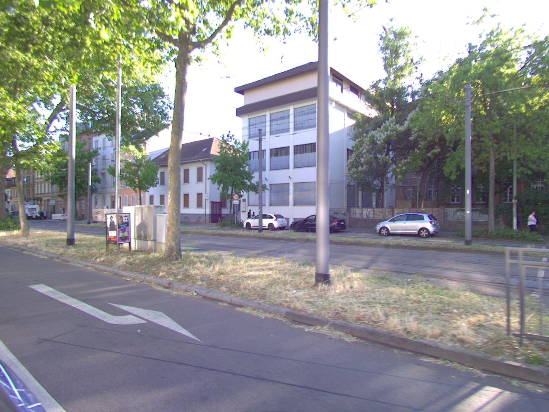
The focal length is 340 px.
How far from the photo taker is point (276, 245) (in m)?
16.9

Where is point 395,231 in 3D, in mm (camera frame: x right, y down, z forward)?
(8086, 1689, 22792)

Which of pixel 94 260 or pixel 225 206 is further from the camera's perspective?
pixel 225 206

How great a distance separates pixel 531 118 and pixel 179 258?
22.1 metres

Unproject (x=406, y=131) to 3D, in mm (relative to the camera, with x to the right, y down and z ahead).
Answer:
(10081, -5514, 26049)

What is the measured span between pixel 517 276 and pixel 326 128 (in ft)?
20.6

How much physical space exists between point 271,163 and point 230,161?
6365mm

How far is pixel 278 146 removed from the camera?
1414 inches

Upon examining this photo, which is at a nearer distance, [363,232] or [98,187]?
[363,232]

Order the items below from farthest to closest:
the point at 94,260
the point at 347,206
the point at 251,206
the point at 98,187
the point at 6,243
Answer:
the point at 98,187 → the point at 251,206 → the point at 347,206 → the point at 6,243 → the point at 94,260

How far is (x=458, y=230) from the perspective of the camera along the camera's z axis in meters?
25.3

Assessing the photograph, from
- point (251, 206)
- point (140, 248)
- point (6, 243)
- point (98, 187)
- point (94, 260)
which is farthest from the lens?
point (98, 187)

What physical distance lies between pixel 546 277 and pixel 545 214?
17.7 metres

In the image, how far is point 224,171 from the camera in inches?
1320

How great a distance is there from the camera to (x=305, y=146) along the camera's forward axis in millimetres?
33972

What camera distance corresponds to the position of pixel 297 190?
34.4 m

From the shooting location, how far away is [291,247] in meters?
16.0

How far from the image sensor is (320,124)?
18.6 ft

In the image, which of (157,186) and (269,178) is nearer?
(269,178)

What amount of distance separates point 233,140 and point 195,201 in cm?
1370

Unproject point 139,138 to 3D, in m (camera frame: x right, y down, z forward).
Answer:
(-11.13, -5.37, 28.33)

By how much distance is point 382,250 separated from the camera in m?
14.6

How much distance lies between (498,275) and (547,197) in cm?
1763
